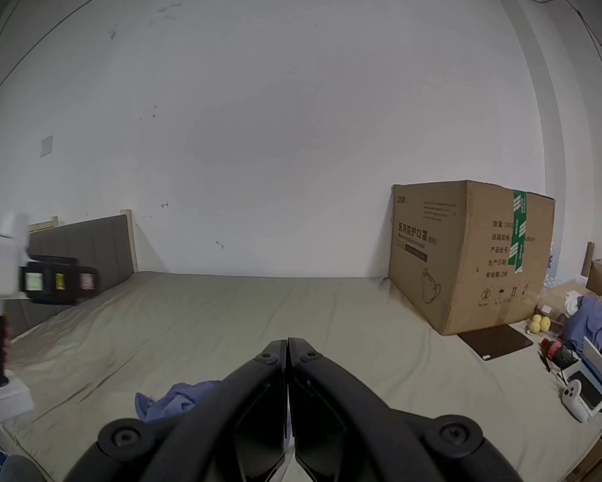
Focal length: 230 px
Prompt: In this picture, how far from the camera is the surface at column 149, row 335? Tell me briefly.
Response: 59.7 centimeters.

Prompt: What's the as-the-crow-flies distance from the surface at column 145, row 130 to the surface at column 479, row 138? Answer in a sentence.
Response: It comes to 200.2 centimeters.

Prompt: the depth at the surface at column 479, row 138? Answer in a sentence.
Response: The surface at column 479, row 138 sits about 104.4 centimeters away.

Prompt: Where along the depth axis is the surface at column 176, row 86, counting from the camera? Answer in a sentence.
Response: It's about 102.2 centimeters away.

